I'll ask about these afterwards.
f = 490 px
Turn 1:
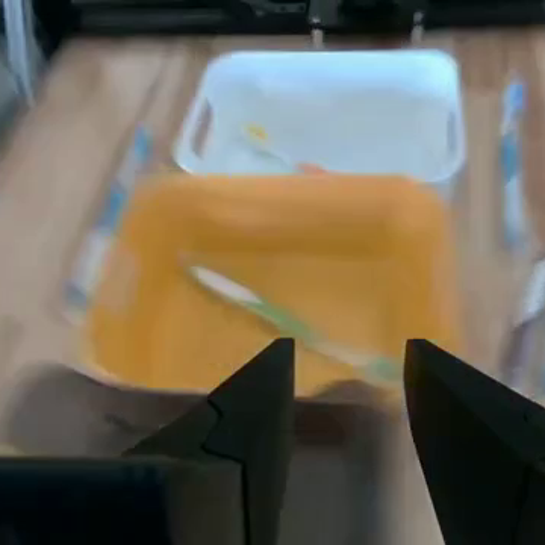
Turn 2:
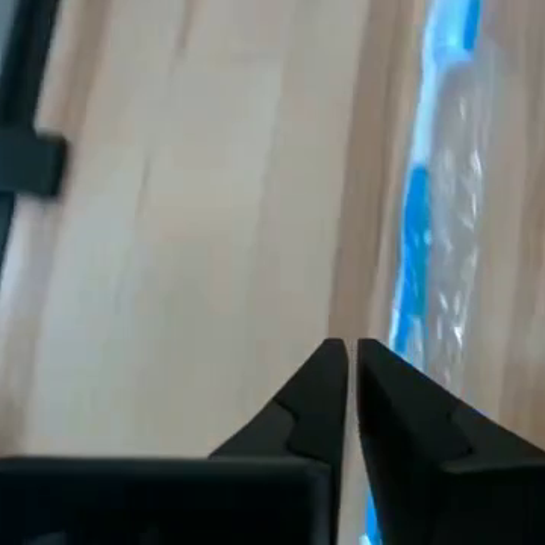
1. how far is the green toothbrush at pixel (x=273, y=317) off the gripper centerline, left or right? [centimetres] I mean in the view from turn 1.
Left: 3.3 centimeters
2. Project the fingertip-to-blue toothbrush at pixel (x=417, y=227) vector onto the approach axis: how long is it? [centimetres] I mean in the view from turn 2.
5.9 centimeters
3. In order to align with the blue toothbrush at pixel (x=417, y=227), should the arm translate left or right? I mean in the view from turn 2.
Right
